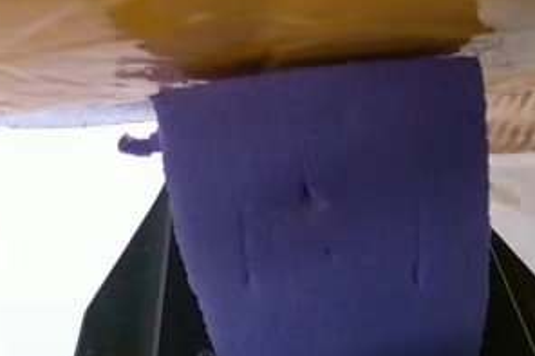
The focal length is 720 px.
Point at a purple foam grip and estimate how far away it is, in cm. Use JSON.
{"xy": [324, 351], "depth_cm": 6.1}
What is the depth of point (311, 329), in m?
0.061
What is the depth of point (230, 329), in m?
0.061
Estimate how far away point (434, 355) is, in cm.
6.2
